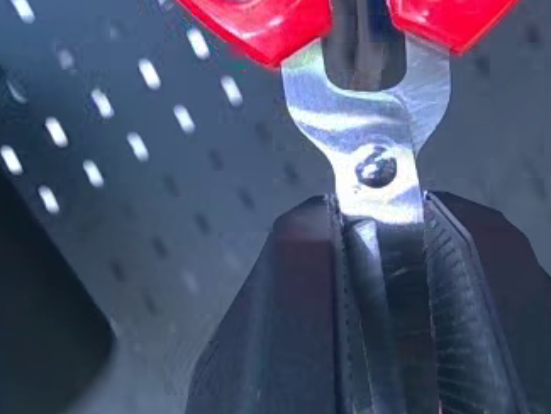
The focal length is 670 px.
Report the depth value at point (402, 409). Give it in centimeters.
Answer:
around 9.7cm
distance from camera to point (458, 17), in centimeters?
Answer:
around 9.2cm
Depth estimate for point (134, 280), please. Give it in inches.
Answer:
around 12.2in
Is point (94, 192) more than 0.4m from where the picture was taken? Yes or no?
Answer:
no
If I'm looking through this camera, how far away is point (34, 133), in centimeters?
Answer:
around 26.9cm
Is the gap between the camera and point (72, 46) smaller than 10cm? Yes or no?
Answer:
no
